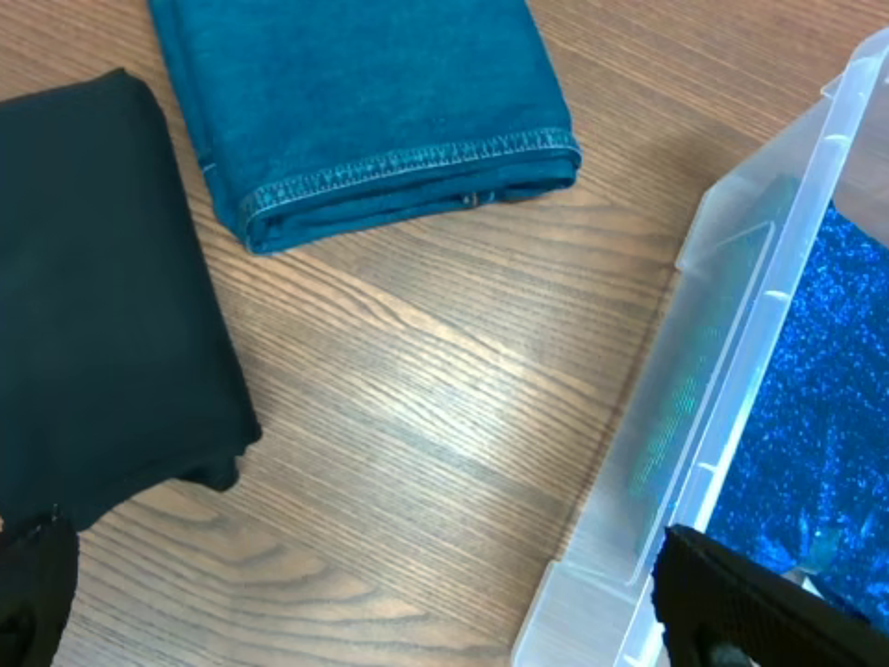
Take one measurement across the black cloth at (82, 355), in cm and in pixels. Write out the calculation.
Physical size ≈ 22.4 cm
Opposite edges: (11, 101), (122, 499)
Size in pixels = √((122 - 11)² + (499 - 101)²) = 413 px
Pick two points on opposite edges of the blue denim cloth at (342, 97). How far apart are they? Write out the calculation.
Physical size ≈ 21.3 cm
Opposite edges: (189, 131), (544, 54)
Size in pixels = √((544 - 189)² + (131 - 54)²) = 363 px
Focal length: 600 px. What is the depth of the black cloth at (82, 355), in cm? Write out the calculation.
Depth = focal length × physical size / size in pixels = 600 × 22.4 / 413 = 32.5 cm
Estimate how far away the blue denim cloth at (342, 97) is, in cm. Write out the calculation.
Depth = focal length × physical size / size in pixels = 600 × 21.3 / 363 = 35.2 cm
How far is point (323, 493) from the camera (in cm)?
35.3
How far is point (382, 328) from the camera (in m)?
0.371
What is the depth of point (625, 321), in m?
0.385
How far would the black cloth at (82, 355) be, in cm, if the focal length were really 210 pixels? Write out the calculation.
Depth = focal length × physical size / size in pixels = 210 × 22.4 / 413 = 11.4 cm
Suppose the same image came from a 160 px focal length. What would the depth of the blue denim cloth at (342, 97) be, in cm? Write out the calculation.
Depth = focal length × physical size / size in pixels = 160 × 21.3 / 363 = 9.4 cm
